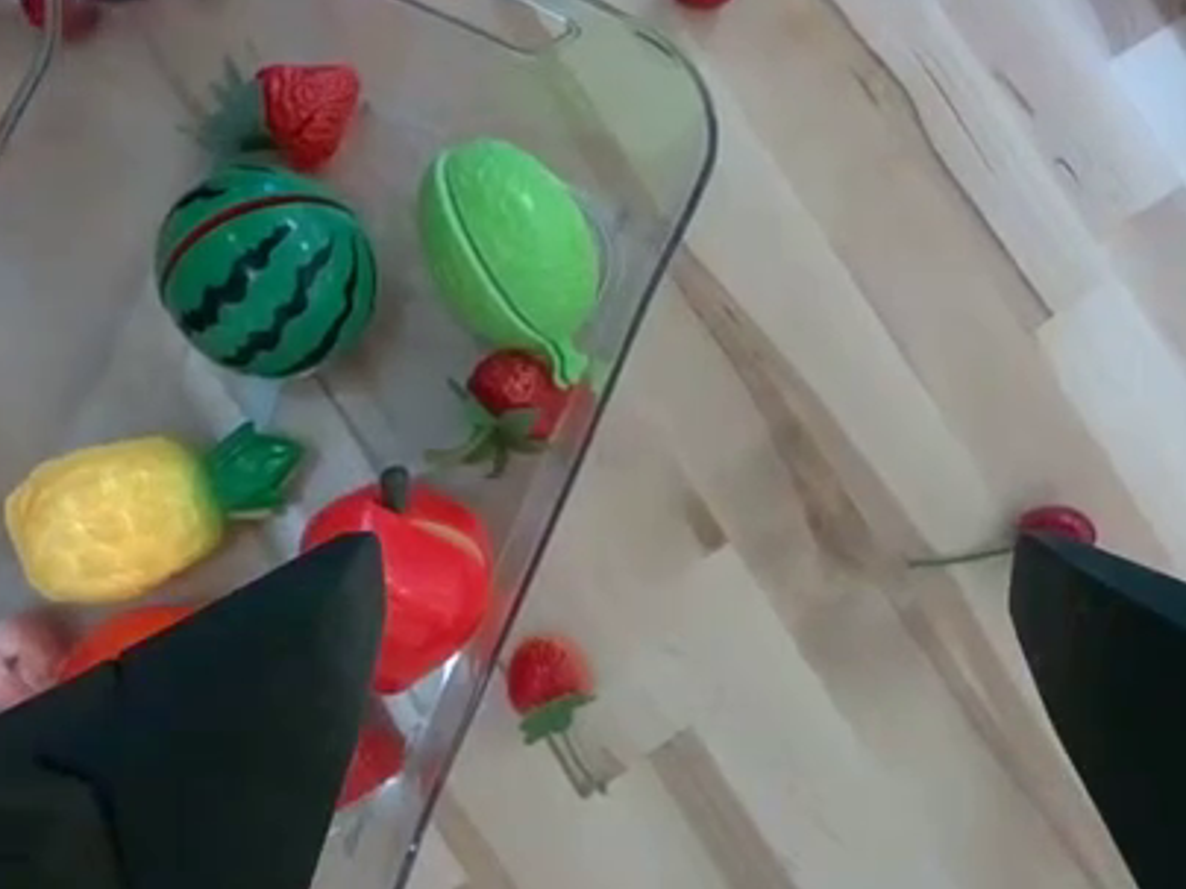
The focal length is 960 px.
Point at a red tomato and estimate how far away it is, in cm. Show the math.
Position in the image: (409, 576)
Edge pixels: (367, 485), (454, 654)
Apparent size = sqrt((454 - 367)^2 + (654 - 485)^2) = 190 px
Real size ≈ 5.6 cm
Depth = focal length * real size / apparent size = 960 * 5.6 / 190 = 28.3 cm
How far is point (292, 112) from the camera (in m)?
0.300
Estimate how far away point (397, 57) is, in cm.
33.3
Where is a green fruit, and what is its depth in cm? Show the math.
Position in the image: (509, 239)
Edge pixels: (423, 175), (592, 320)
Apparent size = sqrt((592 - 423)^2 + (320 - 175)^2) = 223 px
Real size ≈ 6.8 cm
Depth = focal length * real size / apparent size = 960 * 6.8 / 223 = 29.3 cm
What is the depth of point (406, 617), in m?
0.259
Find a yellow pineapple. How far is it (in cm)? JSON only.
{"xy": [121, 514], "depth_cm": 26.4}
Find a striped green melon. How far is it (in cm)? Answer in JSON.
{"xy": [265, 271], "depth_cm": 26.6}
